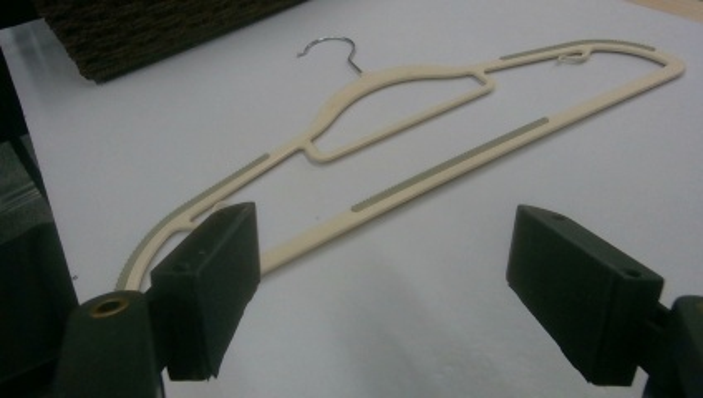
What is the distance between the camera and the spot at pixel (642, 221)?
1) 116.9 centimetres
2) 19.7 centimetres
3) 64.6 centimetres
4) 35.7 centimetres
2) 19.7 centimetres
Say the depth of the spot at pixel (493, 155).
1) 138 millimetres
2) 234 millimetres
2) 234 millimetres
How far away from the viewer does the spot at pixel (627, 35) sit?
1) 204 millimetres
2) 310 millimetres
2) 310 millimetres
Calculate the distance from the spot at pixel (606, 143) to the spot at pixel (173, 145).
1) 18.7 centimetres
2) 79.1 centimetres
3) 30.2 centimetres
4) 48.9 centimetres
3) 30.2 centimetres
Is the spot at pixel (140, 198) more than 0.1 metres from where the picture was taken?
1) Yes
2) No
1) Yes
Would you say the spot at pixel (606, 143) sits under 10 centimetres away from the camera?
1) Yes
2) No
2) No
